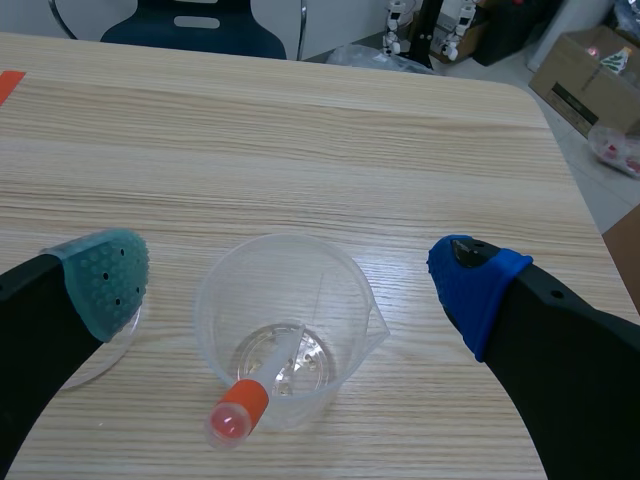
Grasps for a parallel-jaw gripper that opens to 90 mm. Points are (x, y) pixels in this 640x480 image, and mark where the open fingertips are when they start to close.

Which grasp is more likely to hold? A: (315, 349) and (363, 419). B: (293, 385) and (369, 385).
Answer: A

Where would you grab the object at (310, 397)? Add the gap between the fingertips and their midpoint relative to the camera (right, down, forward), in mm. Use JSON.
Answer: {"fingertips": [[324, 365], [349, 404]], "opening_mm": 27, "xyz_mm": [7, 89, 237]}

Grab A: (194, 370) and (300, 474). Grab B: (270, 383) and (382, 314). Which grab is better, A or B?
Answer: A

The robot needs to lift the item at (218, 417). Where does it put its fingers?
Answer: [[200, 399], [288, 447]]

